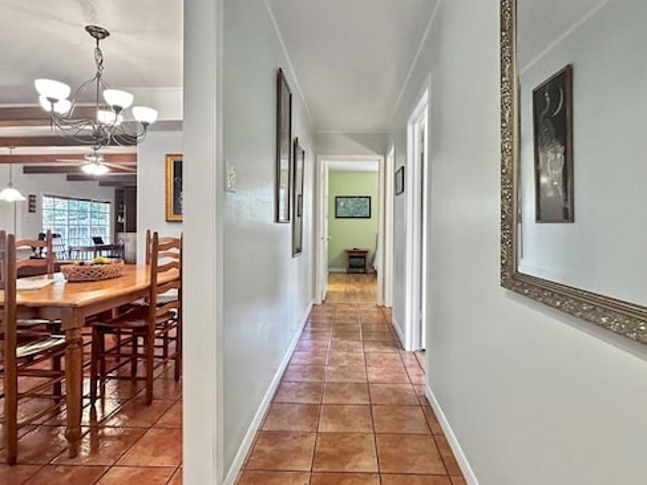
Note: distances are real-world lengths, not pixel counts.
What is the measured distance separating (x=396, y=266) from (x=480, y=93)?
2820 mm

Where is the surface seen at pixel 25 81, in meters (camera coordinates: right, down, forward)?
(-2.71, -1.46, 3.87)

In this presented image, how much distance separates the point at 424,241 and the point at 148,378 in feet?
7.59

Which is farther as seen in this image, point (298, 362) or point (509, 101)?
point (298, 362)

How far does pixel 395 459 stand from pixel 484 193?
129cm

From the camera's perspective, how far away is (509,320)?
136 cm

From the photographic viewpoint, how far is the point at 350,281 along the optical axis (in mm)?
8401

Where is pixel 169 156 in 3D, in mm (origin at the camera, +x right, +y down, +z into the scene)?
(-1829, -1026, 5006)

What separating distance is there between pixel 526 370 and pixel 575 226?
1.61ft

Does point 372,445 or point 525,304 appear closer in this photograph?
point 525,304

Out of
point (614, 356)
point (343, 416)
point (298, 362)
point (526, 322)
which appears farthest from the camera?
point (298, 362)

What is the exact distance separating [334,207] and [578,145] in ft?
29.0

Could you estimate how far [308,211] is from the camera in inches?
199

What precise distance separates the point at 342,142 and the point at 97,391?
13.7ft

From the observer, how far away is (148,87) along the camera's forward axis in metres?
4.12

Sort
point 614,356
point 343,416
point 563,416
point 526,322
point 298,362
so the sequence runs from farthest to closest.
point 298,362, point 343,416, point 526,322, point 563,416, point 614,356

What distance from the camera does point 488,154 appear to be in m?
1.56

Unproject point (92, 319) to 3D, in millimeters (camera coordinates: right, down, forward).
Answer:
(-1694, 566, 3095)

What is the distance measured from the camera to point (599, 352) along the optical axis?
87cm

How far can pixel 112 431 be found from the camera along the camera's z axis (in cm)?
226

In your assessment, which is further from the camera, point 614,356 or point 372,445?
point 372,445

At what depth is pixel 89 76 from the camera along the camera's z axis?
12.3 ft

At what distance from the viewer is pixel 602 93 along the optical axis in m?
0.86
